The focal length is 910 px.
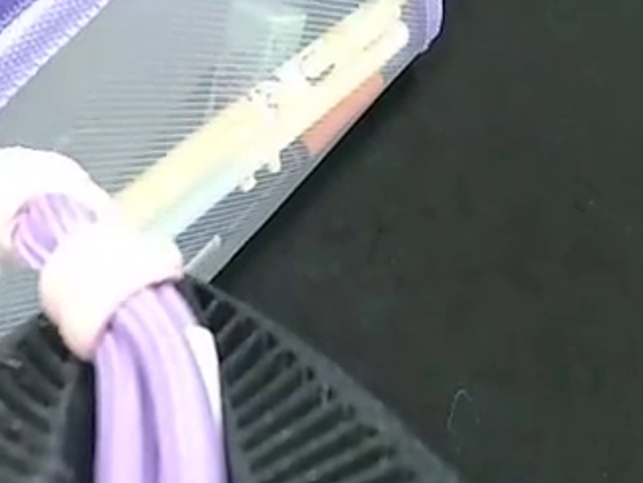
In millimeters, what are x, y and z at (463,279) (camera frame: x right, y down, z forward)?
(47, 12, 313)

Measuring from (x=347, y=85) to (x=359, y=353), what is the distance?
0.290 ft

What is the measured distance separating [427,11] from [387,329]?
0.336 feet

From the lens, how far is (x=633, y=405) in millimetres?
328

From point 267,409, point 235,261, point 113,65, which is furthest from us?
point 235,261

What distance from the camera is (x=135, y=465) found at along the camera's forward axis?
0.099 meters

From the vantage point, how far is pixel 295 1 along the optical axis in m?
0.233

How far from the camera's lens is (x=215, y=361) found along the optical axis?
0.367 feet

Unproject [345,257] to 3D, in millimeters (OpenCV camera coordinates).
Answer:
(8, 5, 299)

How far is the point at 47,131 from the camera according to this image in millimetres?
189

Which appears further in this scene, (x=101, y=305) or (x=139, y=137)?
(x=139, y=137)

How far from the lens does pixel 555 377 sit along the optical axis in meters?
0.319

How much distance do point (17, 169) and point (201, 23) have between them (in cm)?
10.1

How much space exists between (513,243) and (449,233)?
0.024m

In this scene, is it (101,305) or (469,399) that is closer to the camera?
(101,305)

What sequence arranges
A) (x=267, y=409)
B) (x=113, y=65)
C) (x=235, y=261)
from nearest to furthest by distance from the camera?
1. (x=267, y=409)
2. (x=113, y=65)
3. (x=235, y=261)

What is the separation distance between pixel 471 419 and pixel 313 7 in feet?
0.474

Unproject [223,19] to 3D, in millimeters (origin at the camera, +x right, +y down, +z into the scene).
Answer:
(-24, -54, 217)

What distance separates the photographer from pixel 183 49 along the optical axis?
0.695ft

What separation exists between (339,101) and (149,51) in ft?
0.252

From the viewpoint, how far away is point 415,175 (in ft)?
1.024

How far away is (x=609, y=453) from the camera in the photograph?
0.322 metres

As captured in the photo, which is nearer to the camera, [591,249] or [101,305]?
[101,305]
